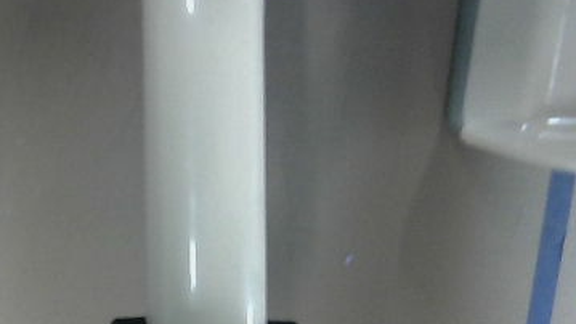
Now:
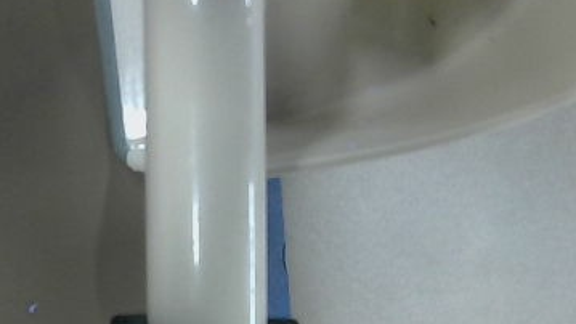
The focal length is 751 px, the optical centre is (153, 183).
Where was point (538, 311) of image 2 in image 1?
out of view
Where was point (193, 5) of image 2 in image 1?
moved
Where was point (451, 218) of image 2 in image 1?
out of view
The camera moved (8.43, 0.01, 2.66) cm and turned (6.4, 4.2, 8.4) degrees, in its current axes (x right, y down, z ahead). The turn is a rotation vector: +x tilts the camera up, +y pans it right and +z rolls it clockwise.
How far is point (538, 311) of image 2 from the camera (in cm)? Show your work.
Match in image 1: out of view, so can't triangulate
Depth ≈ 27.7 cm
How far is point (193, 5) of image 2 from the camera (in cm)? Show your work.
Match in image 1: it moved, so can't triangulate
Depth ≈ 13.9 cm
